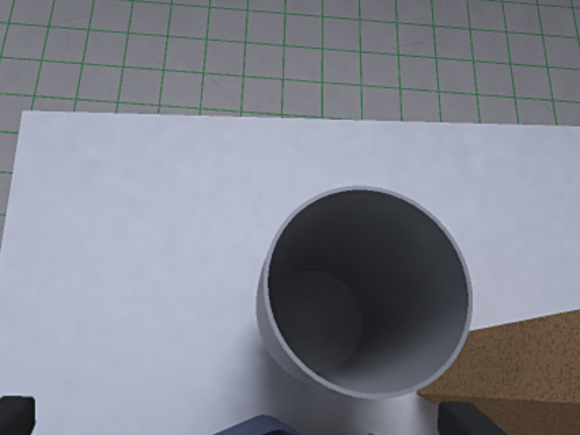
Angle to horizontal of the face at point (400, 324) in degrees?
85
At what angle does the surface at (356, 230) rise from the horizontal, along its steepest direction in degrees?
87
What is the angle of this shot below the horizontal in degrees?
72
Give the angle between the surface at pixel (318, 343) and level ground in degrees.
0
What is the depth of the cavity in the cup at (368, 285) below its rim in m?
0.128
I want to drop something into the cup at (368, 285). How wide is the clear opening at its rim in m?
0.083
